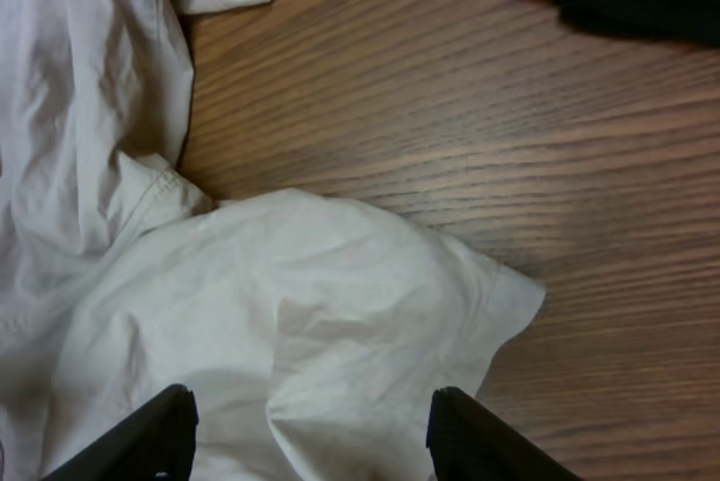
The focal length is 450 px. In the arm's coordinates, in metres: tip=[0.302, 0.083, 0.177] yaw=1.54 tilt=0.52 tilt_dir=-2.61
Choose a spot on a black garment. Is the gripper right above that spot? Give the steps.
Black garment: at (715, 22)
Going straight down, the gripper lands at: (399, 308)
Offset right in the picture ≈ 0.152 m
Offset up in the picture ≈ 0.145 m
Picture right, in the arm's axes = (cos(yaw), sin(yaw)) = (cos(1.54), sin(1.54)) = (0.031, 1.000)
Picture up, in the arm's axes = (-sin(yaw), cos(yaw)) = (-1.000, 0.031)
Move = offset right · picture right + offset up · picture up = 0.152 · (0.031, 1.000) + 0.145 · (-1.000, 0.031) = (-0.140, 0.156) m
Target = tip + move = (0.302, 0.083) + (-0.140, 0.156) = (0.162, 0.239) m
Distance to move = √((-0.140)² + 0.156²) = 0.210 m
Lined up (within 0.02 m)? 0.210 ≥ 0.02, so no
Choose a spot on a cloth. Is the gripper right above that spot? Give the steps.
Cloth: at (97, 288)
Going straight down, the gripper lands at: (399, 308)
Offset right in the picture ≈ -0.208 m
Offset up in the picture ≈ 0.005 m
Picture right, in the arm's axes = (cos(yaw), sin(yaw)) = (cos(1.54), sin(1.54)) = (0.031, 1.000)
Picture up, in the arm's axes = (-sin(yaw), cos(yaw)) = (-1.000, 0.031)
Move = offset right · picture right + offset up · picture up = -0.208 · (0.031, 1.000) + 0.005 · (-1.000, 0.031) = (-0.011, -0.208) m
Target = tip + move = (0.302, 0.083) + (-0.011, -0.208) = (0.291, -0.125) m
Distance to move = √((-0.011)² + (-0.208)²) = 0.208 m
Lined up (within 0.02 m)? 0.208 ≥ 0.02, so no
